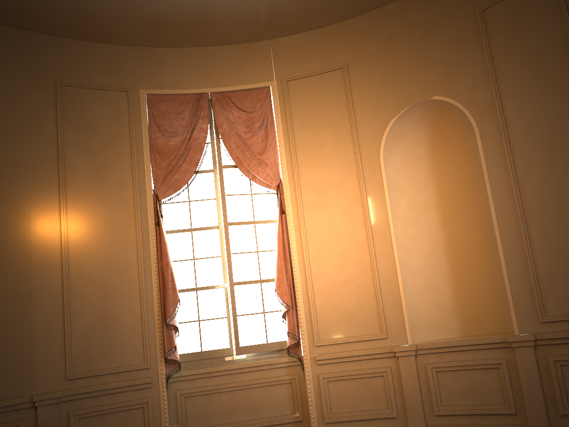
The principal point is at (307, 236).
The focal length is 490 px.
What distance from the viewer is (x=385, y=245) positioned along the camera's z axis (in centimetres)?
474

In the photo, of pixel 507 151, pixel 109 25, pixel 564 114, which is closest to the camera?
pixel 564 114

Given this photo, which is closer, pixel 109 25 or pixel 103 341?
pixel 103 341

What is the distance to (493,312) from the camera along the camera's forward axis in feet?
15.0

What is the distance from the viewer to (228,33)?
5.16 meters

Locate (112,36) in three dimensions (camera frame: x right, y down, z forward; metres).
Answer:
(-1.97, -2.02, 4.97)

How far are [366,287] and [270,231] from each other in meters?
1.19

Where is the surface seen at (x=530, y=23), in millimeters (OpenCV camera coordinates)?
(1865, -1781, 4118)

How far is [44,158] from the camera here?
4562 millimetres

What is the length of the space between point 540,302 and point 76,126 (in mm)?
4479

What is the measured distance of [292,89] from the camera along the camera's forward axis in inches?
206

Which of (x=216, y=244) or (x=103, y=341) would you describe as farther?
(x=216, y=244)

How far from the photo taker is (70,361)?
14.1 ft

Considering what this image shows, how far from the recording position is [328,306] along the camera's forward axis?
15.8ft

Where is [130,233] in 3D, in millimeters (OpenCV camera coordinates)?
(-1706, -29, 4766)

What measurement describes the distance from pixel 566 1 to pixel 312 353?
12.1ft

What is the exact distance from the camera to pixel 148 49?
5.21 meters

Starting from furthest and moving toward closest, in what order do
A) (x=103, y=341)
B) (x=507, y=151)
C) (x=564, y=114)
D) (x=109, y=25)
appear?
(x=109, y=25)
(x=103, y=341)
(x=507, y=151)
(x=564, y=114)

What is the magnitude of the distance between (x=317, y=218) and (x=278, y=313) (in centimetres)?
105

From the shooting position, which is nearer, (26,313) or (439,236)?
(26,313)

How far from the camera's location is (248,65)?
17.5 feet

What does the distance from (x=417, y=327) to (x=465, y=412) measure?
85cm

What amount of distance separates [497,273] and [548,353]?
85 cm
